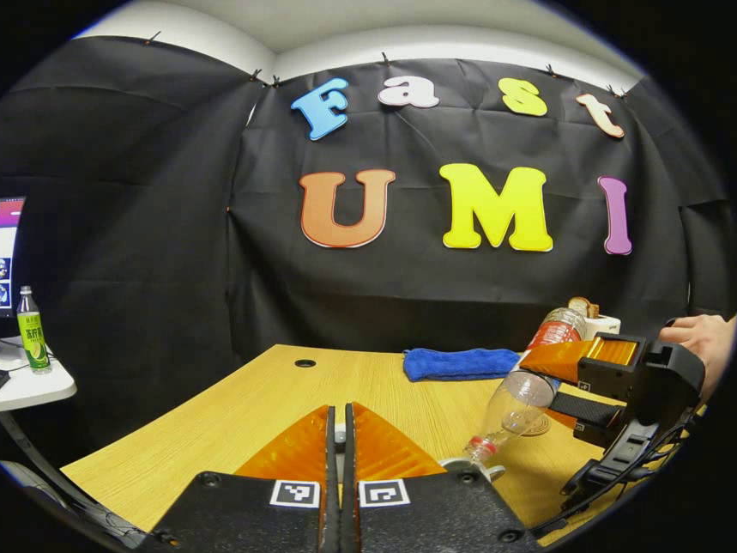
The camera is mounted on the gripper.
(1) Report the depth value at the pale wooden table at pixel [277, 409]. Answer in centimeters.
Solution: Estimated at 36.0 cm.
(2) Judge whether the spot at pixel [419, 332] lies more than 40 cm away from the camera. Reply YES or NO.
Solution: YES
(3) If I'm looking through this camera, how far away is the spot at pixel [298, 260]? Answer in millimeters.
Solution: The spot at pixel [298, 260] sits about 805 mm away.
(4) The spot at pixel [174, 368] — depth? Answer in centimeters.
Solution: 59.8 cm.
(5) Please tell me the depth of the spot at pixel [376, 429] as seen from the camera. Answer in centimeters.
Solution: I'd say 11.3 cm.
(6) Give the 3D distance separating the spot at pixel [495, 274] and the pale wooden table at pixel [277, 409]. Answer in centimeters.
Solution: Around 63.6 cm.
